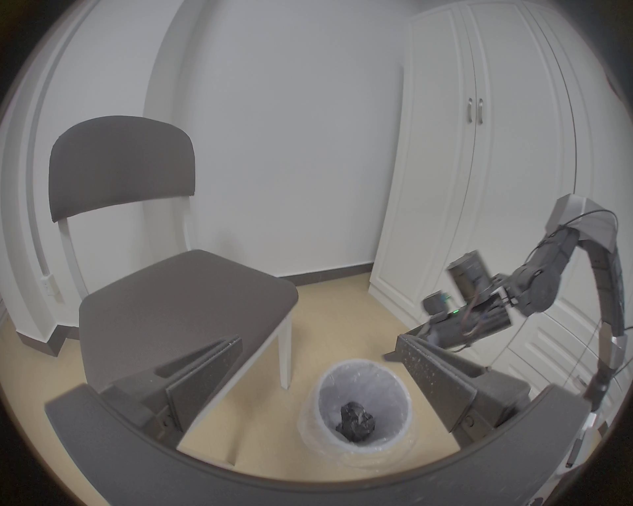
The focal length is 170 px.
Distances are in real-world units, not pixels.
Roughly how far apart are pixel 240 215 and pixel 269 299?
1.986ft

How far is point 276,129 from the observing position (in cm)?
67.2

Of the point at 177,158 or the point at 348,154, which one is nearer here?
the point at 177,158

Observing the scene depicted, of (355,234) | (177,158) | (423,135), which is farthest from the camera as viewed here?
(355,234)

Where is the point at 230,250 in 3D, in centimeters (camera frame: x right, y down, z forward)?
(-43.5, -1.6, 81.2)

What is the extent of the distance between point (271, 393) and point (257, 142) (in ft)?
3.298

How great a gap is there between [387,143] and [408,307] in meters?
1.008

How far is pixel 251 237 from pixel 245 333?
2.241 feet

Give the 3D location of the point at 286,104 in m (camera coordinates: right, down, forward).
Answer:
(-0.138, -0.697, 0.634)

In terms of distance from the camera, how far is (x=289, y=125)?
2.251 feet

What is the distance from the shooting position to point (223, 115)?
0.549 m

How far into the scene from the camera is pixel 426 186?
66.0cm

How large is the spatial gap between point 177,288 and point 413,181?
95.1cm

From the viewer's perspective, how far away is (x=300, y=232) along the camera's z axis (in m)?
0.945

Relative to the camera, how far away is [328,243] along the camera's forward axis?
3.469 feet

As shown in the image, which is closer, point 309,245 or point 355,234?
point 309,245

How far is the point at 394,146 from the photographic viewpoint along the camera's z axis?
0.973 meters

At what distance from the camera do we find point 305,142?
754 millimetres

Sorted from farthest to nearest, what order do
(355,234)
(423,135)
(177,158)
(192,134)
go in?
(355,234), (423,135), (192,134), (177,158)

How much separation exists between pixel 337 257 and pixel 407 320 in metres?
0.578

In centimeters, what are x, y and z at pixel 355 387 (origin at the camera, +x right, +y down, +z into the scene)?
(11.0, 37.9, 39.8)

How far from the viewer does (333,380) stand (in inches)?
14.41

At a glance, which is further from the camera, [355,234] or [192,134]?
[355,234]
